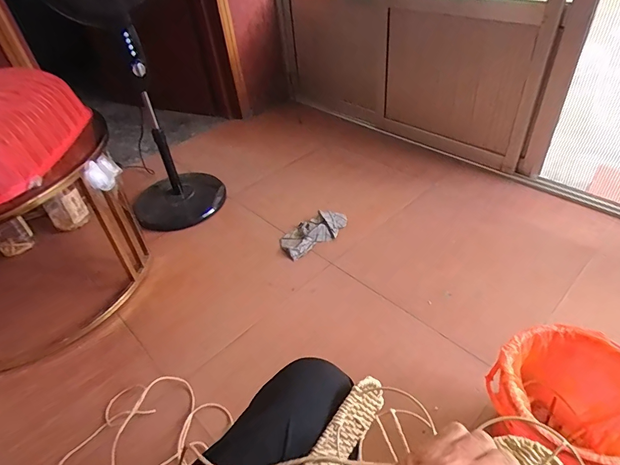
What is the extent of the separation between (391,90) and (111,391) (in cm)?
158.5

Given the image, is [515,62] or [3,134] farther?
[515,62]

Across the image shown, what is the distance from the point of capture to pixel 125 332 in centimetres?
116.1

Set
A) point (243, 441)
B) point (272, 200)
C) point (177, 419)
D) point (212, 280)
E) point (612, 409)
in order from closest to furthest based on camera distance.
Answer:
1. point (243, 441)
2. point (612, 409)
3. point (177, 419)
4. point (212, 280)
5. point (272, 200)

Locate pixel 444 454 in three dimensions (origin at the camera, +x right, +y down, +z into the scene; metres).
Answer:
(0.119, 0.197, 0.350)

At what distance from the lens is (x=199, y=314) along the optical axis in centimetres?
119.5

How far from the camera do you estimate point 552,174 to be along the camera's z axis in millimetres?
1927

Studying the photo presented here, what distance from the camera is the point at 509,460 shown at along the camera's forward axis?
0.352 meters

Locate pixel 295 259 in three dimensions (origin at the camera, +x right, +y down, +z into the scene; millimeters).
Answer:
(-49, 92, 1332)

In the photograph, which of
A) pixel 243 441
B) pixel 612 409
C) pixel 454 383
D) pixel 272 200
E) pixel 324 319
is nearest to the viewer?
pixel 243 441

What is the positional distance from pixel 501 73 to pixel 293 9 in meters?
1.231

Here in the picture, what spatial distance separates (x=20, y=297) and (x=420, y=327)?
1.194 m

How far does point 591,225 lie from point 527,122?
42.0cm

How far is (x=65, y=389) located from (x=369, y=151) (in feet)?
4.839

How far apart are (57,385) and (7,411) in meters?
0.125

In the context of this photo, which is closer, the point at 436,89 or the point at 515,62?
the point at 515,62

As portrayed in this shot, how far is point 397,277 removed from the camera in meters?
1.243

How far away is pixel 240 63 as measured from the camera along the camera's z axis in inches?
82.49

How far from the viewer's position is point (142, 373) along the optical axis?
3.412ft

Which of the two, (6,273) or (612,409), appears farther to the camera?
(6,273)

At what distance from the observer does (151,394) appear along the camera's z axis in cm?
96.8

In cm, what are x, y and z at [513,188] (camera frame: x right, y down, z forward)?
(79.0, -17.2, 154.0)

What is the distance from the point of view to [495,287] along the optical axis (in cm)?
117.9
